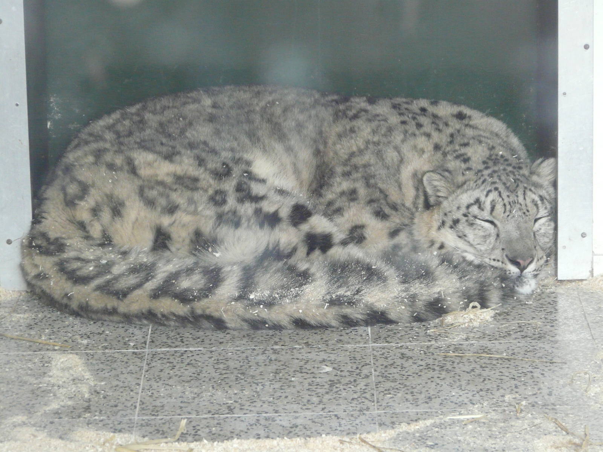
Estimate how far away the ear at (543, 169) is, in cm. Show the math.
Edge pixels: (543, 158), (543, 184)
True span ≈ 3.9 cm
Span in pixels = 184 − 158 = 26 px
Focal length ≈ 3120 px
Depth = focal length × true span ÷ span in pixels = 3120 × 3.9 ÷ 26 = 468.0 cm
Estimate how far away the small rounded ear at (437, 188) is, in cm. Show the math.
Edge pixels: (433, 171), (433, 206)
True span ≈ 5.3 cm
Span in pixels = 206 − 171 = 35 px
Depth = focal length × true span ÷ span in pixels = 3120 × 5.3 ÷ 35 = 472.5 cm
